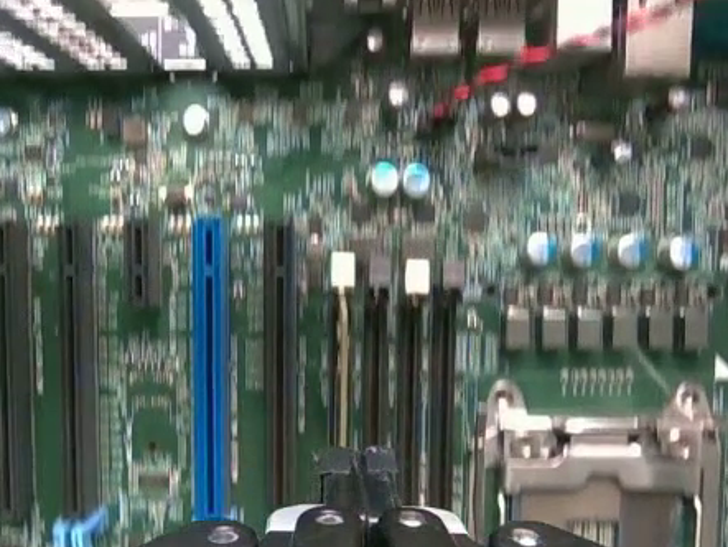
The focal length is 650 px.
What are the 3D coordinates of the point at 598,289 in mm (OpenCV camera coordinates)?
(70, 5, 200)

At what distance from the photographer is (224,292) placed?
0.620ft

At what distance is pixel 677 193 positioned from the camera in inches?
7.89

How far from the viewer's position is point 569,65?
184 mm

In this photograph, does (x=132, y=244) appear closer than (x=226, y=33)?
No

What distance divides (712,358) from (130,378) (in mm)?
177

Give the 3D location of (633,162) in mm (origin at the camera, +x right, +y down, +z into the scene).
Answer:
(79, -33, 198)

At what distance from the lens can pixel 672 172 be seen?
7.87 inches

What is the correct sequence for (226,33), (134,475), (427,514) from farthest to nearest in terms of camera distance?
1. (134,475)
2. (226,33)
3. (427,514)

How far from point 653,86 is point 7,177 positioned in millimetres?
189

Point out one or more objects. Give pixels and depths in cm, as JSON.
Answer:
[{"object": "silver processor socket", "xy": [598, 463], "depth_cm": 19.9}, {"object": "motherboard", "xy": [147, 407], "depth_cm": 19.5}]

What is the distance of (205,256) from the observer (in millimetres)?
184

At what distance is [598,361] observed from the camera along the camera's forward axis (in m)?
0.202

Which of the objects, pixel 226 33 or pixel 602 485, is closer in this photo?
pixel 226 33

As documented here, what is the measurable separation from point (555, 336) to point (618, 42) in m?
0.082

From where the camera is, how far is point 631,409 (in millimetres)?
203

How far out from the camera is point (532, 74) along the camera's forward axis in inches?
7.60
